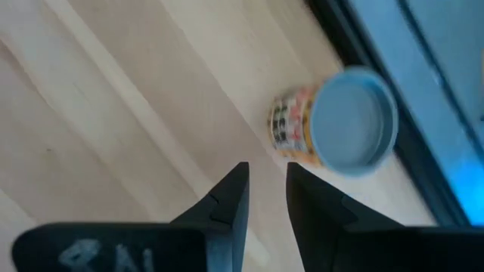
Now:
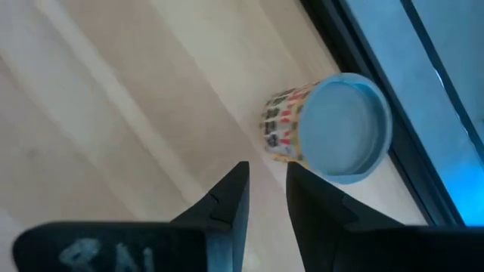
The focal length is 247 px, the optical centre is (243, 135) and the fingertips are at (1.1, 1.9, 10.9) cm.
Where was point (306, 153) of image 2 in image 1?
[315, 148]
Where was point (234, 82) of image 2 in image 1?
[242, 81]
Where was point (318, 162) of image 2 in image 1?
[329, 155]
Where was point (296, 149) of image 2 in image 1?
[306, 144]
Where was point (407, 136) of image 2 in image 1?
[411, 131]
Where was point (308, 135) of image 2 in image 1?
[318, 130]
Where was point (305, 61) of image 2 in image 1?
[310, 60]
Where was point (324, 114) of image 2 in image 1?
[333, 109]
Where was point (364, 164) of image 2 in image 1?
[373, 157]
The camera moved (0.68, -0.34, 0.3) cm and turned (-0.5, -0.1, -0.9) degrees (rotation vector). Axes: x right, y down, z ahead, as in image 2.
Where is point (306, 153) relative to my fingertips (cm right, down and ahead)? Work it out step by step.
In image 1: (315, 148)
Lens distortion: small
Without the rotation = (315, 148) rotated by (0.5, 0.1, 0.9) degrees = (315, 147)
Disparity in x = 315 − 306 = 9 px, too small to triangulate
Depth by eye ≈ 13.8 cm
Right of the camera = (x − centre x) × depth / focal length = (306 − 243) × 13.8 / 247 = 3.5 cm
Down from the camera = (y − centre y) × depth / focal length = (153 − 135) × 13.8 / 247 = 1.0 cm
From the fingertips = (right, down, depth) − fingertips = (3.5, 1.0, 13.8) − (1.1, 1.9, 10.9) = (2.4, -0.9, 2.9) cm
Between the fingers? no
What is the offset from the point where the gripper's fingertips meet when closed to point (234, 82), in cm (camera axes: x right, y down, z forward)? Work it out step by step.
In image 1: (242, 81)
Lens distortion: small
Without the rotation = (242, 81) rotated by (0.5, 0.1, 0.9) degrees = (243, 79)
Disparity in x = 243 − 234 = 9 px, too small to triangulate
Depth by eye ≈ 18.0 cm
Right of the camera = (x − centre x) × depth / focal length = (234 − 243) × 18.0 / 247 = -0.7 cm
Down from the camera = (y − centre y) × depth / focal length = (82 − 135) × 18.0 / 247 = -3.9 cm
From the fingertips = (right, down, depth) − fingertips = (-0.7, -3.9, 18.0) − (1.1, 1.9, 10.9) = (-1.8, -5.8, 7.1) cm
Between the fingers? no
